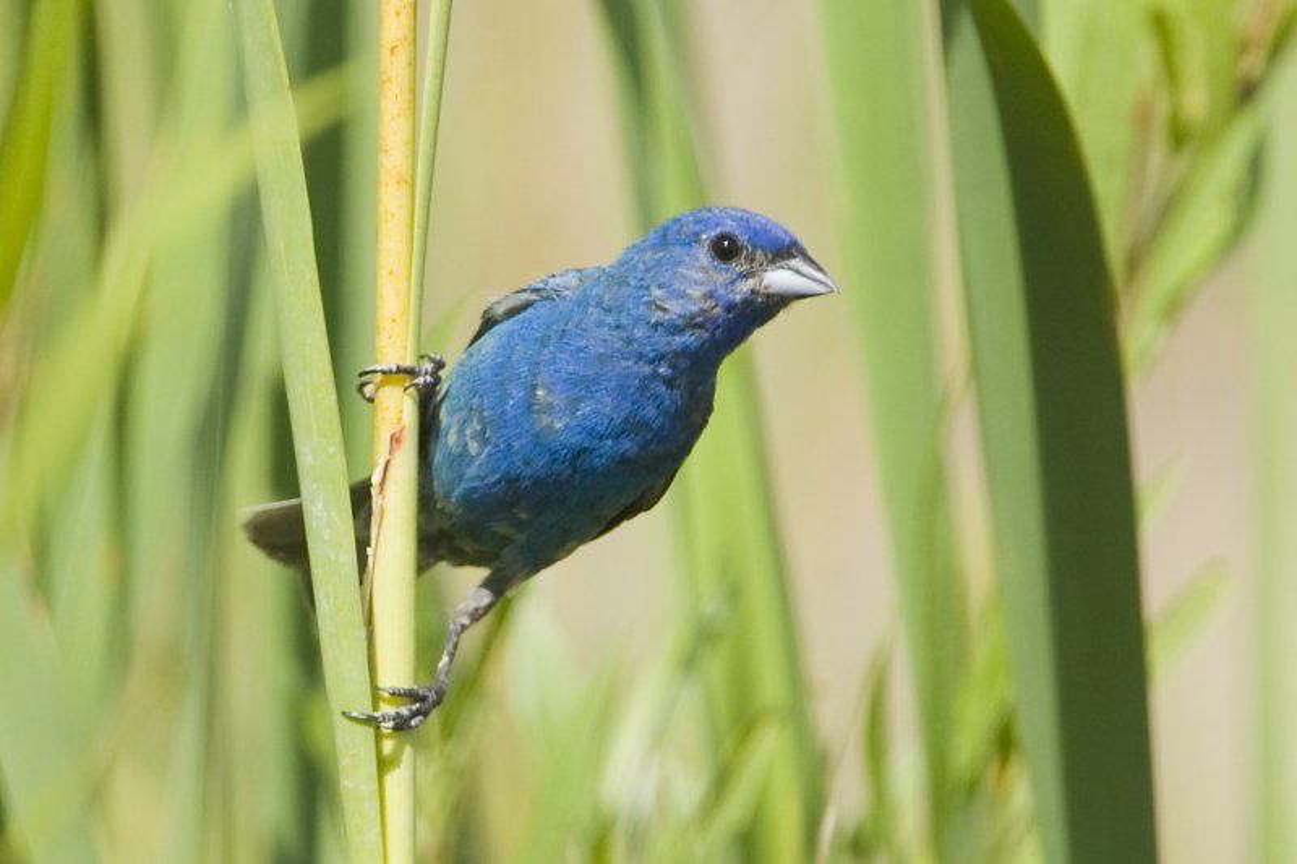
Prompt: So how far away from us is the blue bird near (571, 407) in this picture?
Response: It's about 43.0 centimeters away.

Prompt: Which is closer to the camera if you compare the spot at (496, 420) and the spot at (1049, 642)?
Response: The spot at (1049, 642) sits closer.

Prompt: Tell me how far into the scene the spot at (115, 618) sits, measured from the camera.
Response: Roughly 38.4 centimeters.

Prompt: depth of the spot at (616, 307)
Response: That's 43.4 centimeters.

Prompt: Estimate, in the real 3D scene, the distance from the blue bird near (571, 407) to the spot at (1049, 642).
Response: About 11.5 centimeters.

